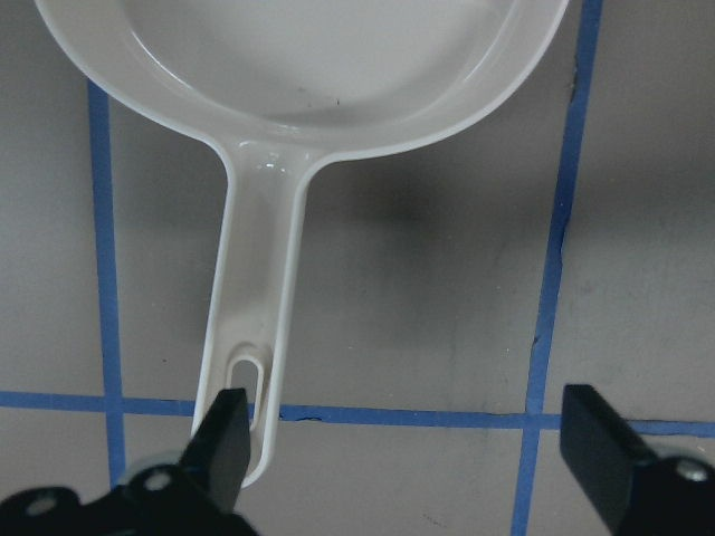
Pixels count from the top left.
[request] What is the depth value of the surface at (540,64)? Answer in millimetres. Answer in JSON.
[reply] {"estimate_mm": 259}
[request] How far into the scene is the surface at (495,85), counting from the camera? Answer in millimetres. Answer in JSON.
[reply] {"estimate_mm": 219}
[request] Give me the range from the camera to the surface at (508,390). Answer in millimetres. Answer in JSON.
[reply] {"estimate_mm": 300}
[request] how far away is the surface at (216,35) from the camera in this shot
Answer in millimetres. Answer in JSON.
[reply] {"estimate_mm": 248}
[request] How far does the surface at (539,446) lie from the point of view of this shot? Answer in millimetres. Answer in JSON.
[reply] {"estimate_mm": 309}
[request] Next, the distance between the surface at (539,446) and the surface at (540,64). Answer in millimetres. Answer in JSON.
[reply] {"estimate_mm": 213}
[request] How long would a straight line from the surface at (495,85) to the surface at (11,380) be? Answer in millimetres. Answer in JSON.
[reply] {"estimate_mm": 296}
